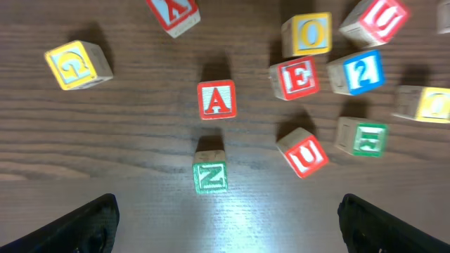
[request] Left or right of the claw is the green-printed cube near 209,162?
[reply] Left, as far as I can tell.
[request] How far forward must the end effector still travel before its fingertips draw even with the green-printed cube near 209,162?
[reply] Roughly 9.2 cm.
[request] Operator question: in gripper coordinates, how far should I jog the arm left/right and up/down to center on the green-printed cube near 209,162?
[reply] Move the gripper 1.4 cm to the left and 4.2 cm down.
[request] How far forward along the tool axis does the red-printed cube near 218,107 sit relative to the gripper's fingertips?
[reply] Roughly 10.3 cm.
